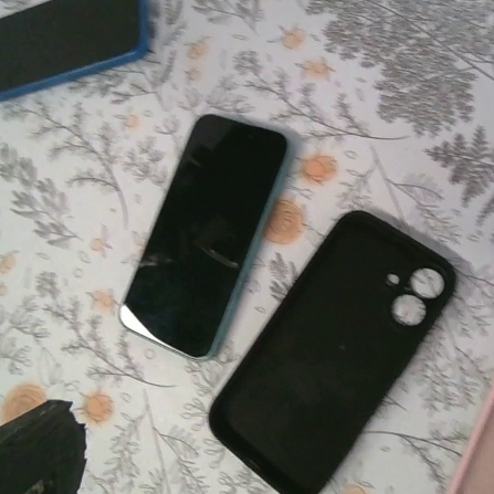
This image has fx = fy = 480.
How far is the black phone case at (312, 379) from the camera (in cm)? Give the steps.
Physical size ~ 15.4 cm
Edge pixels: (253, 469), (409, 237)
Size in the image = sqrt((409 - 253)**2 + (469 - 237)**2) = 280 px
Distance from the camera = focal length * physical size / size in the image = 480 * 15.4 / 280 = 26.4 cm
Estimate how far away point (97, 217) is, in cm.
32.4
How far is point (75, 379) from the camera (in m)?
0.305
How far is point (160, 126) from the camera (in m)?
0.324
